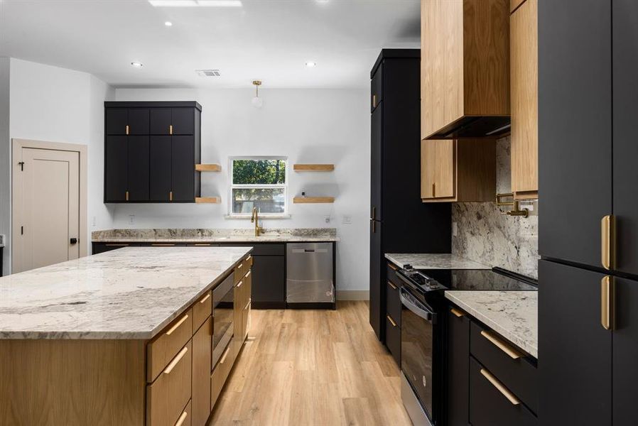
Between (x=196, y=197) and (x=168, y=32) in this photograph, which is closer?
(x=168, y=32)

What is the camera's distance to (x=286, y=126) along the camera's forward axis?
17.0ft

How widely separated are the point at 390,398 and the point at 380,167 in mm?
1825

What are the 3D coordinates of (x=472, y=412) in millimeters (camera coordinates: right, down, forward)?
(651, 851, 1525)

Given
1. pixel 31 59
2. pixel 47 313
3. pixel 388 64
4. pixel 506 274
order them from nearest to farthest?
pixel 47 313 < pixel 506 274 < pixel 388 64 < pixel 31 59

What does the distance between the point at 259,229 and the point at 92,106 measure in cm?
269

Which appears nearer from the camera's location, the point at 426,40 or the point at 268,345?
the point at 426,40

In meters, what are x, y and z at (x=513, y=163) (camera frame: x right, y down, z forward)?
(0.91, -0.23, 1.68)

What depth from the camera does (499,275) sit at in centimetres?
221

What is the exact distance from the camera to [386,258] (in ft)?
10.4

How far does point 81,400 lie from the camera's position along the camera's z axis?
119 centimetres

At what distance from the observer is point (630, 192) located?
2.31 feet

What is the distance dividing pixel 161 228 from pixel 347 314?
9.54 ft

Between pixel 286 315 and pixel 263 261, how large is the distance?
74 centimetres

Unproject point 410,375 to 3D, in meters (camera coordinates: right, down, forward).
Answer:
(0.57, 1.02, 2.24)

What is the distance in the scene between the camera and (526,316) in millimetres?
1386

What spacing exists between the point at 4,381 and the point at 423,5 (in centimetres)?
292

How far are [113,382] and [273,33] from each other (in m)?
3.29

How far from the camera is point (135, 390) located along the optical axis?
1198 millimetres

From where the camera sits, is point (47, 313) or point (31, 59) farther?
point (31, 59)

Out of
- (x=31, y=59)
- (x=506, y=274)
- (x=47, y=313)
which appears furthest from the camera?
(x=31, y=59)

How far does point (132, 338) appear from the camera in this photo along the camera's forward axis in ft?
3.78

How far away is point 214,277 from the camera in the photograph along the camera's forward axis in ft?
6.75
